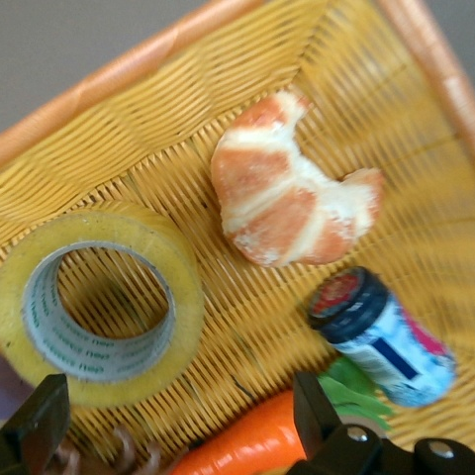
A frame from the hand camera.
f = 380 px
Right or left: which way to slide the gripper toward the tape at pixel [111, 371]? It's left for the tape at pixel [111, 371].
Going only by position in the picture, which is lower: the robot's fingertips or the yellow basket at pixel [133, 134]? In the picture, the robot's fingertips appear lower than the yellow basket at pixel [133, 134].
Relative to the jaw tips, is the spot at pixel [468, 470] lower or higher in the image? The spot at pixel [468, 470] is lower in the image.
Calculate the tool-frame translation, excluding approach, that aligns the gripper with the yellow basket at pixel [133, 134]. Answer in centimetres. It's 2.8 centimetres to the left and 11.0 centimetres up in the gripper's frame.
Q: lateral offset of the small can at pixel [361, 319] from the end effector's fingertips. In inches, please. My estimate is 3.8 inches to the right.
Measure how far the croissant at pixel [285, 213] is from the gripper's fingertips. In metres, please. The gap is 0.094 metres.
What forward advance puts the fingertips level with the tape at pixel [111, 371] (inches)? 2.1 inches.
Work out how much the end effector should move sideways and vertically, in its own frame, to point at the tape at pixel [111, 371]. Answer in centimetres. In the gripper's own frame, pointing the fingers straight at the tape at pixel [111, 371] calls for a shift of 4.4 centimetres to the left and 2.3 centimetres down.
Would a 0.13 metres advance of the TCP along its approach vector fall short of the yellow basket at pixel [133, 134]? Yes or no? No
